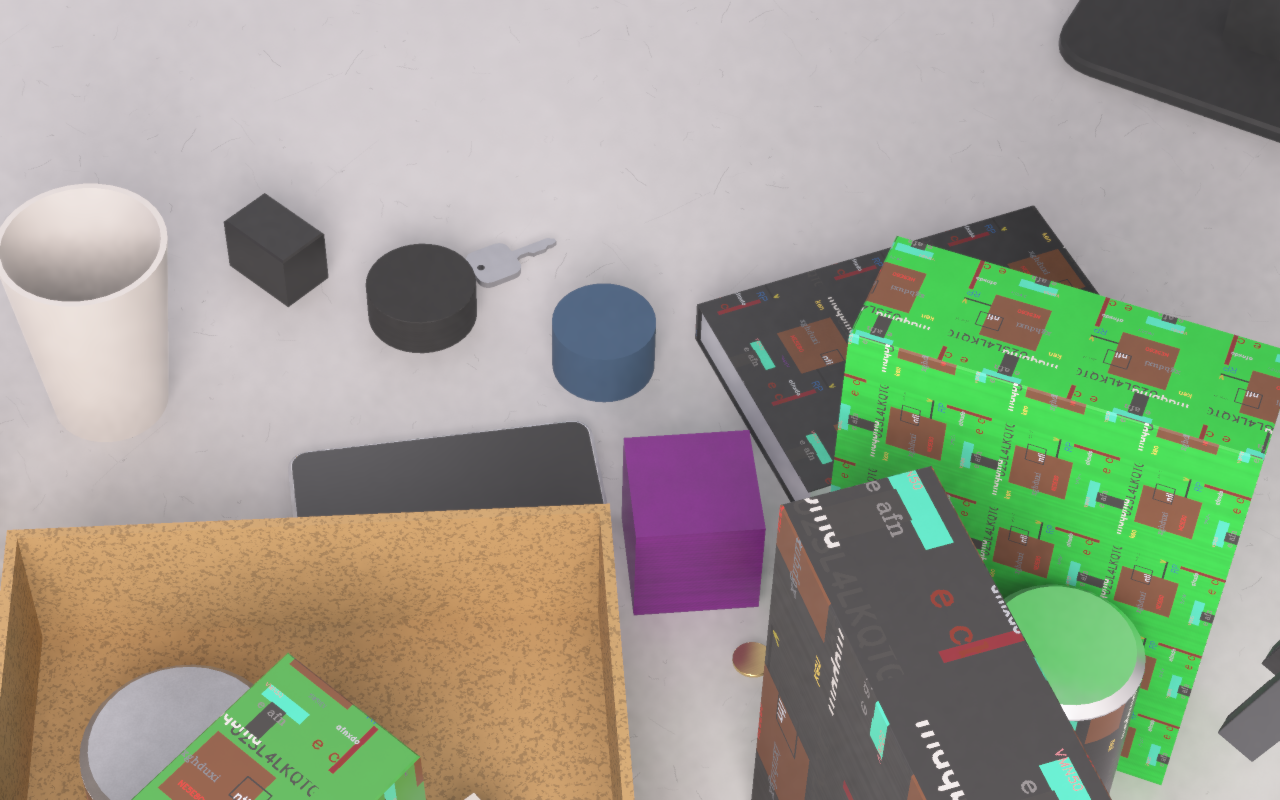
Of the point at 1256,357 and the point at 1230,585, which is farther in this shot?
the point at 1230,585

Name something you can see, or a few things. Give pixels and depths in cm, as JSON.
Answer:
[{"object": "block", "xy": [276, 249], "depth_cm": 129.2}, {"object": "coin", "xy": [749, 659], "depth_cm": 117.3}]

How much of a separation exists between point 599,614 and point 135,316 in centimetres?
25.1

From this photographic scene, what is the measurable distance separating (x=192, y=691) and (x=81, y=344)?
17.9cm

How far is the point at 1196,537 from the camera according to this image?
1012 millimetres

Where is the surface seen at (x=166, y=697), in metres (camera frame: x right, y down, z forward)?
(-0.202, 0.127, 1.110)

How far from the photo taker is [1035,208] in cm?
133.3

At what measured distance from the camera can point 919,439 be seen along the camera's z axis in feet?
3.390

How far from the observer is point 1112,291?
4.368 ft

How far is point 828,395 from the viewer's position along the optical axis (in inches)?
49.05

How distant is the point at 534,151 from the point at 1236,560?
0.431m

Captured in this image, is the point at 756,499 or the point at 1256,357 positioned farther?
the point at 756,499

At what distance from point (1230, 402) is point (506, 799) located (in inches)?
14.00

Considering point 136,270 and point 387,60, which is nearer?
point 136,270

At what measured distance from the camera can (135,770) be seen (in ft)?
3.560

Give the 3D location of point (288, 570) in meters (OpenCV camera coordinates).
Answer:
(-0.155, 0.075, 1.148)

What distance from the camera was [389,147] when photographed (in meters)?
1.390

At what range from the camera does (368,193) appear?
136.7 cm
